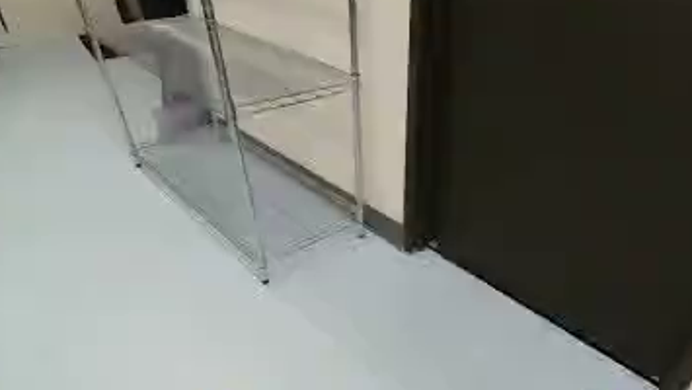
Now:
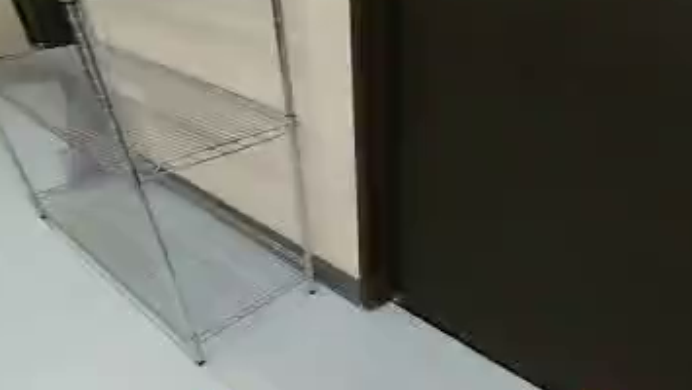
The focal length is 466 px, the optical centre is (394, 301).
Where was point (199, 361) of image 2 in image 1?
[264, 280]
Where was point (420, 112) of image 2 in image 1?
[463, 71]
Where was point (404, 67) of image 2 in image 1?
[452, 33]
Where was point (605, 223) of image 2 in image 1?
[611, 165]
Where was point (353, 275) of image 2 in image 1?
[398, 221]
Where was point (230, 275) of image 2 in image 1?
[292, 219]
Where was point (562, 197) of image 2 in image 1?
[577, 144]
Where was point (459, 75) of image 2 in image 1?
[496, 38]
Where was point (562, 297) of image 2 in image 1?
[574, 235]
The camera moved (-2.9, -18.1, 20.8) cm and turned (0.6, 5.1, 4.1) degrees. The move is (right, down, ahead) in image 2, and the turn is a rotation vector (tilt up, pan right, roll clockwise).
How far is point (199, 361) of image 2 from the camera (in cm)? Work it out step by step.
Same point in image 1: (264, 280)
Lens distortion: small
With the camera's turn undone = (264, 280) rotated by (-0.6, -5.1, -4.1) degrees = (217, 295)
Shift in y = 295 - 361 = -66 px
Pixels from centre = 295 - 301 = -6 px
Depth = (focal length × move down - pixels from centre × move ahead) / shift = (466 × (-18.1) - (-6) × 20.8) / (-66) = (-8434.6 - (-124.8)) / (-66) = -8309.8 / (-66) = 125.9 cm
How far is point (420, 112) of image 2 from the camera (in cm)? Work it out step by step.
Same point in image 1: (463, 71)
Lens distortion: small
With the camera's turn undone = (463, 71) rotated by (-0.6, -5.1, -4.1) degrees = (405, 76)
Shift in y = 76 - 112 = -36 px
Pixels from centre = 76 - 301 = -225 px
Depth = (focal length × move down - pixels from centre × move ahead) / shift = (466 × (-18.1) - (-225) × 20.8) / (-36) = (-8434.6 - (-4680)) / (-36) = -3754.6 / (-36) = 104.3 cm
